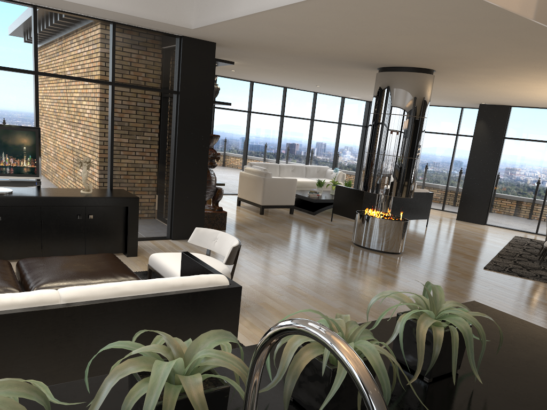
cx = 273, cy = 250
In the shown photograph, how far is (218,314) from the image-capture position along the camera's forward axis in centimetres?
284

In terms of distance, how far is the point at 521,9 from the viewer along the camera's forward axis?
1.21 metres

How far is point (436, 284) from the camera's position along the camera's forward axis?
236 inches

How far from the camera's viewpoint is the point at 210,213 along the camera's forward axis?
297 inches

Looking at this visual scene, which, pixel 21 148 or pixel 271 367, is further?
pixel 21 148

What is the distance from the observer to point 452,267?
6945 mm

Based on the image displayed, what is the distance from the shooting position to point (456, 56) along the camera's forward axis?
557 centimetres

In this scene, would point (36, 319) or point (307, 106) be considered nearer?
point (36, 319)

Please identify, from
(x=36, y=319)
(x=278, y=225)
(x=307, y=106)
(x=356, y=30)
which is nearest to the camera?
(x=36, y=319)

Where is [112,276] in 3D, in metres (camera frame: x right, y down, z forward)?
(-1.25, 0.20, 3.66)

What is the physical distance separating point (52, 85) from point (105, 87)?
0.61 metres

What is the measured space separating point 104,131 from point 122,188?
2.53 feet

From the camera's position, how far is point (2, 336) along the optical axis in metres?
2.19

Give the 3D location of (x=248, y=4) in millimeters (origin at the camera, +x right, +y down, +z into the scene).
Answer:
(-240, -2385, 4565)

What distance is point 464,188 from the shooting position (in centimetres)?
1131

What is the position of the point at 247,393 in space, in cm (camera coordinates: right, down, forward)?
(-4, 20, 65)

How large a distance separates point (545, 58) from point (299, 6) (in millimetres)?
2951

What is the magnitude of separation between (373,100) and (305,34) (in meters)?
2.31

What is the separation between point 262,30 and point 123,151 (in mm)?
2352

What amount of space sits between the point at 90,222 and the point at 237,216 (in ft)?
12.7

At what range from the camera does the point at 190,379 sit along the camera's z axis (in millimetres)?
838

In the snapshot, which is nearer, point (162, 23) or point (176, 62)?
point (162, 23)

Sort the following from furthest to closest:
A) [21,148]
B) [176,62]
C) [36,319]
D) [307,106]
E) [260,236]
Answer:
1. [307,106]
2. [260,236]
3. [176,62]
4. [21,148]
5. [36,319]
